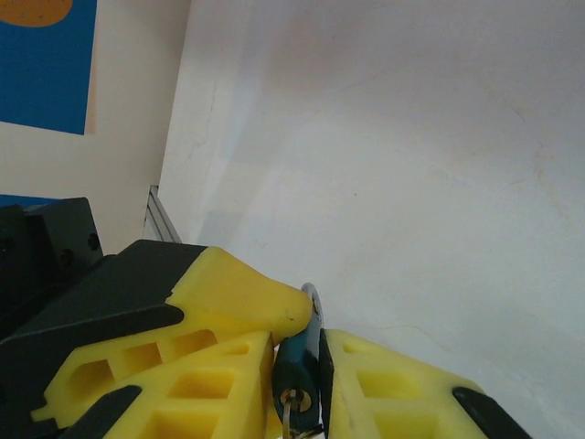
- what is distance of the key seen at (298, 361) to the camera
I need it in cm.
- about 8.4 cm
- Is it the case that point (533, 110) is closer to the camera than point (286, 424)?
- no
- From the key seen at (298, 361), how far is point (533, 110) (cm)?
- about 13.4 cm
- depth of point (179, 85)
I need it in cm.
- about 58.9 cm
- Estimate the extra distance from the camera to point (175, 121) compared with point (344, 133). I need it in cm.
- about 35.6 cm
- Which would the camera see as farther away: point (96, 38) or point (543, 380)?
- point (96, 38)
- How far are point (543, 380) and point (286, 424) from each other (cm)?
- about 10.8 cm
- Roughly how far is point (96, 38) from point (179, 85) in the actual scene (cm)?
- about 14.5 cm
